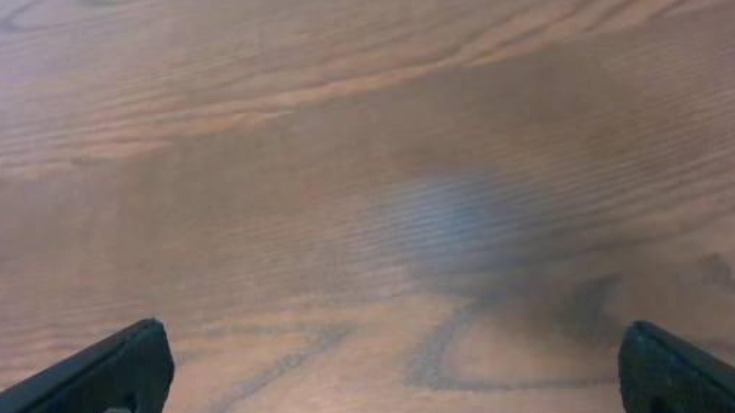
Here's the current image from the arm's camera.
Q1. What's the length of the vector from the surface at (719,321) to the surface at (712,331)?
A1. ~7 mm

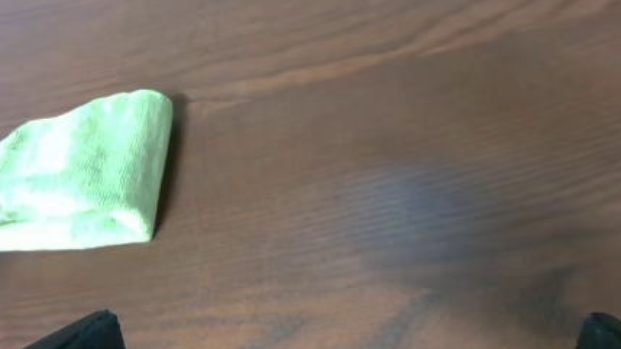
Q2. What's the length of the vector from the surface at (94,7) to the surface at (597,171)?
A2. ~487 mm

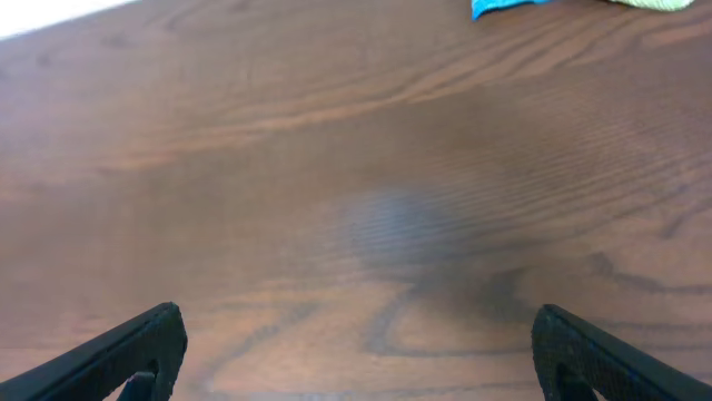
Q3. What's the length of the vector from the surface at (492,329) to the surface at (649,201)?
A3. ~155 mm

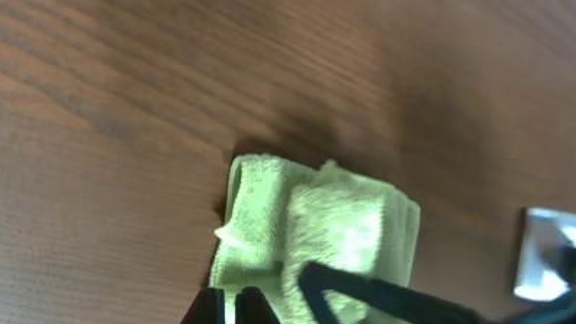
Q4. What's the length of the vector from the surface at (108,111) to the surface at (478,241)?
A4. ~333 mm

